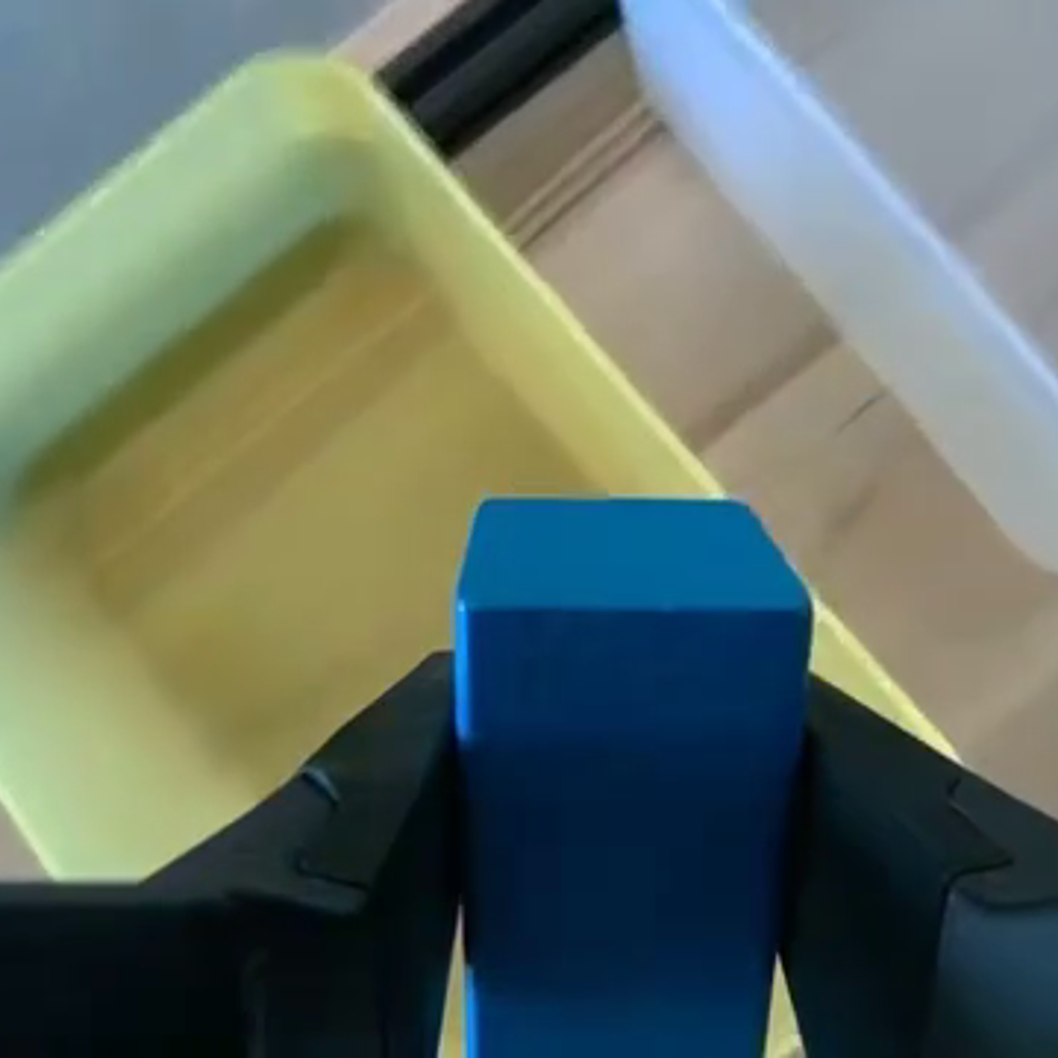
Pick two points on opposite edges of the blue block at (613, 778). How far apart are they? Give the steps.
Real size ≈ 2.9 cm
Edges: (462, 778), (794, 778)
Apparent size = 794 - 462 = 332 px
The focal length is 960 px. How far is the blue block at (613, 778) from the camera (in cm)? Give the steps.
Distance from the camera = focal length * real size / apparent size = 960 * 2.9 / 332 = 8.4 cm
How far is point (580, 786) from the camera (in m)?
0.083
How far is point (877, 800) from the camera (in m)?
0.071
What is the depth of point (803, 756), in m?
0.082
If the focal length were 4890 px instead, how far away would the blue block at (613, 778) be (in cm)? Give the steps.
Distance from the camera = focal length * real size / apparent size = 4890 * 2.9 / 332 = 42.7 cm
